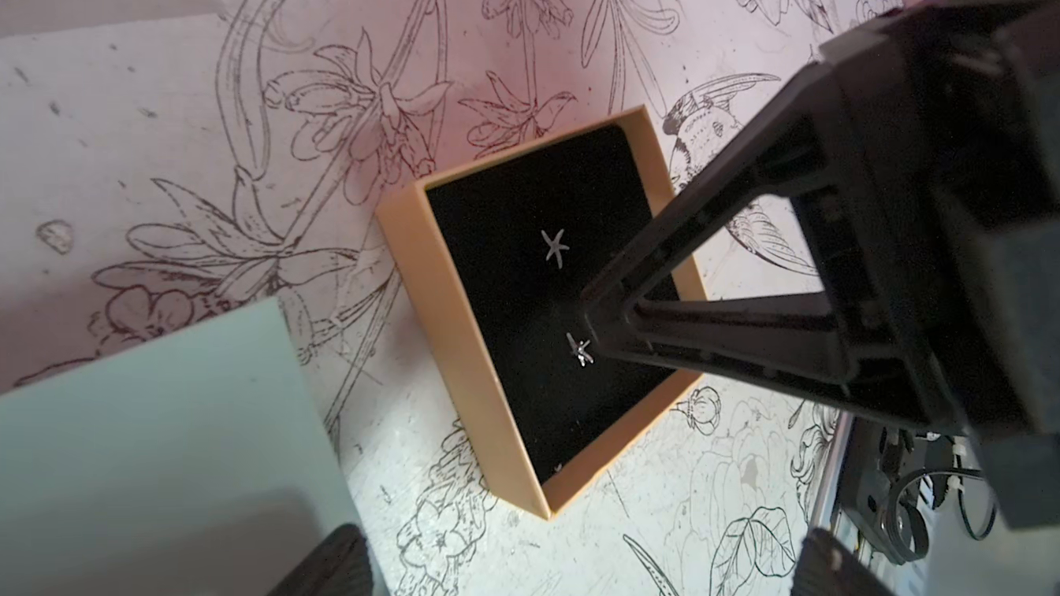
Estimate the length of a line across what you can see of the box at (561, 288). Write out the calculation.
Real size ≈ 9.1 cm
Opposite edges: (507, 151), (626, 448)
Apparent size = √((626 - 507)² + (448 - 151)²) = 320 px
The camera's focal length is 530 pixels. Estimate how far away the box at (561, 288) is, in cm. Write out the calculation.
Depth = focal length × real size / apparent size = 530 × 9.1 / 320 = 15.1 cm
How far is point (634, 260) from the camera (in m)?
0.129
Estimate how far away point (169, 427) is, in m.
0.089
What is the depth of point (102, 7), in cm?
11.8
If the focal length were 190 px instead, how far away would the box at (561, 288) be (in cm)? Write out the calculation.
Depth = focal length × real size / apparent size = 190 × 9.1 / 320 = 5.4 cm
